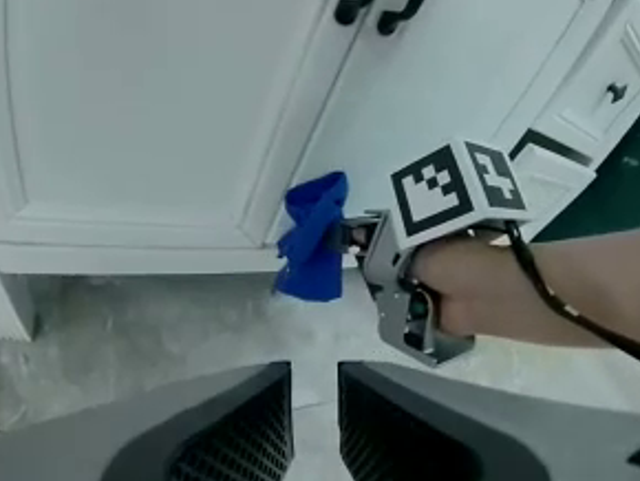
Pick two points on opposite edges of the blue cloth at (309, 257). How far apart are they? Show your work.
True size: about 13.3 cm
Edges: (307, 301), (315, 180)
Apparent size = sqrt((315 - 307)^2 + (301 - 180)^2) = 121 px
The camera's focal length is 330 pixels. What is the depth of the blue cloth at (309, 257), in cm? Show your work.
Distance from the camera = focal length * true size / apparent size = 330 * 13.3 / 121 = 36.3 cm
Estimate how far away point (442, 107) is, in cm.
32.9
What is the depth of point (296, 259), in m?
0.345
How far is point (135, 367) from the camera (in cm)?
41.9
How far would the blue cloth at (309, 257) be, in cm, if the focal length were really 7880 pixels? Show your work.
Distance from the camera = focal length * true size / apparent size = 7880 * 13.3 / 121 = 866.1 cm
